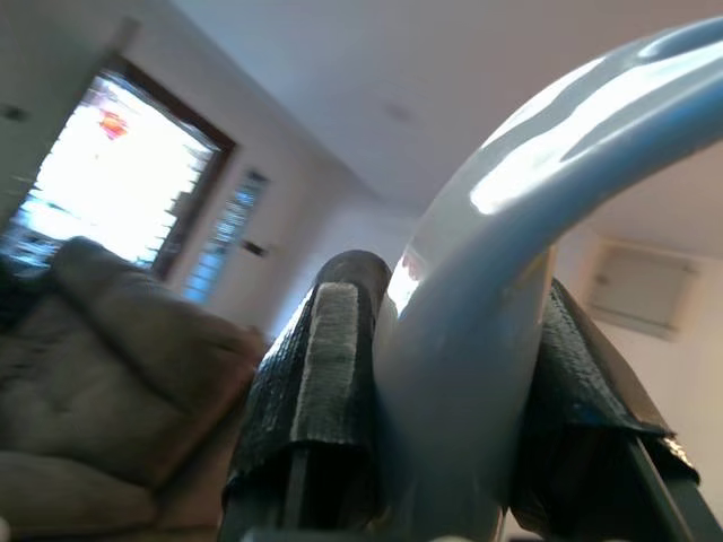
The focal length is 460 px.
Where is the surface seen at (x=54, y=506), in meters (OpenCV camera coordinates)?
(-0.563, 0.439, 0.842)

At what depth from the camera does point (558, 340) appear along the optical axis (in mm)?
62

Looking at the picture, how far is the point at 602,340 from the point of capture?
0.064m

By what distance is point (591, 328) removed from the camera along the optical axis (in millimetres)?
65

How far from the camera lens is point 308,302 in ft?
0.227

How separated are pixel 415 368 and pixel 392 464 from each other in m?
0.015

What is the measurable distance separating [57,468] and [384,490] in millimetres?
1089

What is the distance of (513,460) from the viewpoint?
0.061 meters

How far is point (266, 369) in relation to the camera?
0.062 meters

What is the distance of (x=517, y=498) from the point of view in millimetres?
63

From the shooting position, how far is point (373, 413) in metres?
0.058

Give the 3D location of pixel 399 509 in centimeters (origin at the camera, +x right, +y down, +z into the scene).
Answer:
(0.5, 3.3, 6.3)

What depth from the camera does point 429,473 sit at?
0.060 meters

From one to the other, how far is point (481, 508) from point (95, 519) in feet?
3.489

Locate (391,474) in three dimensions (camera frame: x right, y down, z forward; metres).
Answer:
(0.004, 0.028, 0.061)

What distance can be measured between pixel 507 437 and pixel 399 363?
0.058 feet

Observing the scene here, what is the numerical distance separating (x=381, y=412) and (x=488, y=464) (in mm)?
16
